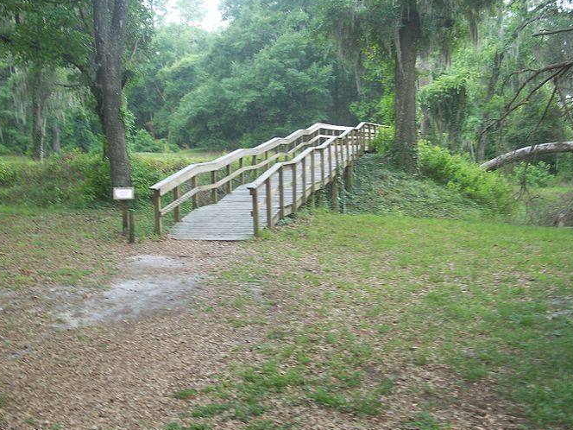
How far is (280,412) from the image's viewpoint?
13.6 feet

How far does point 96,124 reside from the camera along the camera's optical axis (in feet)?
103

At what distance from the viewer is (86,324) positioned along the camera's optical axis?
5974 mm

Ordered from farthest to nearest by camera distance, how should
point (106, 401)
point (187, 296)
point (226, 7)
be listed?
1. point (226, 7)
2. point (187, 296)
3. point (106, 401)

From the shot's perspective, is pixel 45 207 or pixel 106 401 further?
pixel 45 207

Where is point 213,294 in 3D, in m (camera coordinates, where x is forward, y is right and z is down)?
(6.91, -0.89, 0.96)

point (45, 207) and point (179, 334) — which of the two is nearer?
point (179, 334)

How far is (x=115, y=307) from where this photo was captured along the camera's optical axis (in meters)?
6.48

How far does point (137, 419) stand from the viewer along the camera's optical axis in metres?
4.12

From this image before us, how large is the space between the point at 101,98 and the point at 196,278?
8115 mm

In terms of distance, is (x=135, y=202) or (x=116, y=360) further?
(x=135, y=202)

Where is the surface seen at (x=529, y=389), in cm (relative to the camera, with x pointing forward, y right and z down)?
(418, 182, 131)

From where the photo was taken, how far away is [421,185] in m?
17.1

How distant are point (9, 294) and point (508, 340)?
5624 mm

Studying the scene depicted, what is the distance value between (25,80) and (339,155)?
1223cm

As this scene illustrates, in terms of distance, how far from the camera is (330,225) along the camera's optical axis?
11.4m

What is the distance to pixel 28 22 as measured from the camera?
13342 mm

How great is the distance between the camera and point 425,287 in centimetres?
702

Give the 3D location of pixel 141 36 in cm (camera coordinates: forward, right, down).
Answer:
(1621, -414, -511)

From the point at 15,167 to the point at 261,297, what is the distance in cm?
1313

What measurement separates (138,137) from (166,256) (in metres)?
26.8

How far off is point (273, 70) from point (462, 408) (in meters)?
28.7

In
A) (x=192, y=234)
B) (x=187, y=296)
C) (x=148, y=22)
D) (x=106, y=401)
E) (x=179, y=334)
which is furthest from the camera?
(x=148, y=22)
